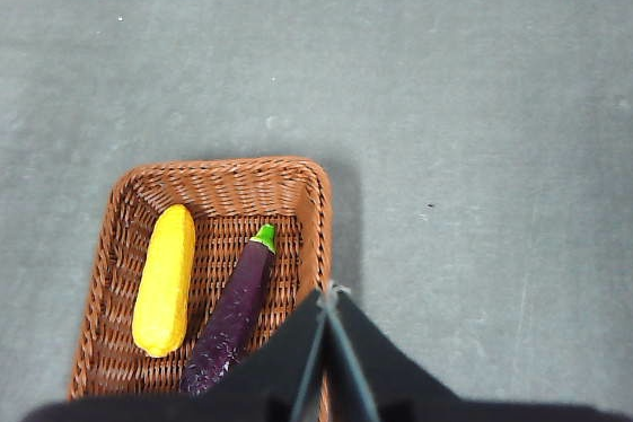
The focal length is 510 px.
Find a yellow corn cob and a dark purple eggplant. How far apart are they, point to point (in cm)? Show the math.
Yellow corn cob: at (161, 301), depth ~ 40.6 cm
Dark purple eggplant: at (219, 346), depth ~ 39.0 cm
Offset in the image plane ~ 5.8 cm
Depth offset = 40.6 - 39.0 = 1.6 cm
Straight-line distance = sqrt(offset in the image plane**2 + depth offset**2) = sqrt(5.8**2 + 1.6**2) = 6.0 cm
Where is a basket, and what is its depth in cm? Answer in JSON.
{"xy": [231, 196], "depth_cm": 46.0}
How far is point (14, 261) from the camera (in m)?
0.486
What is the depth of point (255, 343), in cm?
42.8
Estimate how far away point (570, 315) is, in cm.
42.6
